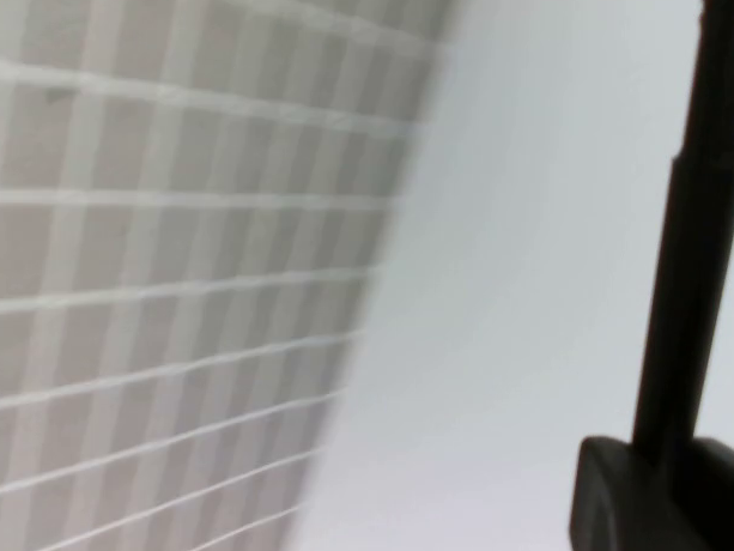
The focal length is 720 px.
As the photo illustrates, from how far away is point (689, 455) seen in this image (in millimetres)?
107

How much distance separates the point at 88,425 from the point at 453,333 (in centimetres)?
21.5

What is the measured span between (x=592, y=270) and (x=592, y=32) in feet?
0.40

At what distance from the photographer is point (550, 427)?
41.6 centimetres

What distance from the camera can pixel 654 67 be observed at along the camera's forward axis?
0.37 metres

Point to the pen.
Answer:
(698, 230)

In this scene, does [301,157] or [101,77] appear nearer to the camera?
[101,77]

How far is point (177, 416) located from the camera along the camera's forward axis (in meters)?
0.42

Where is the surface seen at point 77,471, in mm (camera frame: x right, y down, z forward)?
(-148, 100, 371)

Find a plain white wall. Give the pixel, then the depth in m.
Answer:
(523, 291), 0.417 m

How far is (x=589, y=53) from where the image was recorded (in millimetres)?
383

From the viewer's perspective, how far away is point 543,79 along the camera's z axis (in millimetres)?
400

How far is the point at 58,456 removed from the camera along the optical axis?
35.9 cm

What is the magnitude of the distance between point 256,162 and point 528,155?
15.1 centimetres

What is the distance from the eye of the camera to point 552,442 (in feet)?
1.37

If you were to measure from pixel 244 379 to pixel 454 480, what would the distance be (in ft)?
0.48

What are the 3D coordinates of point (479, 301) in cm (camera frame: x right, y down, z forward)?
(6.8, 1.6, 43.6)

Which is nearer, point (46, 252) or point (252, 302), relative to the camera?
point (46, 252)
